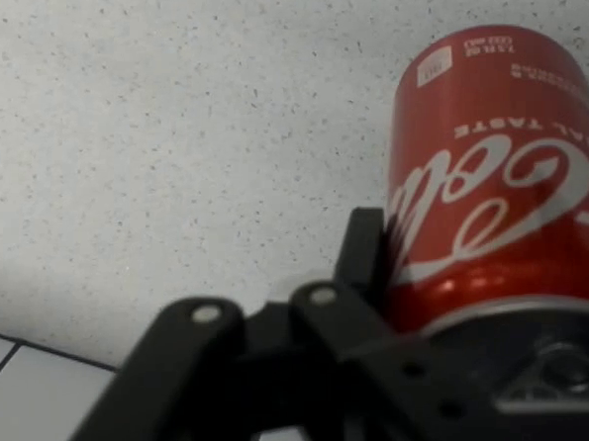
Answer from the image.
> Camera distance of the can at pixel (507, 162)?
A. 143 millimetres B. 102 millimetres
A.
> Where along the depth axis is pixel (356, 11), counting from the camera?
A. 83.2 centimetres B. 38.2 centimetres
B.
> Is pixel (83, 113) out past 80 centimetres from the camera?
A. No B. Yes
A.
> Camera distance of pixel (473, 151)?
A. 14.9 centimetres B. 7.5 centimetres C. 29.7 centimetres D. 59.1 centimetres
A.
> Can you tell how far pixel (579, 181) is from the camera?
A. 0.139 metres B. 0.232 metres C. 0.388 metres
A.
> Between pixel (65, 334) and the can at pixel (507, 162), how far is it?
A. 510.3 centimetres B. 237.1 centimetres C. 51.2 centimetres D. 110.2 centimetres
C.
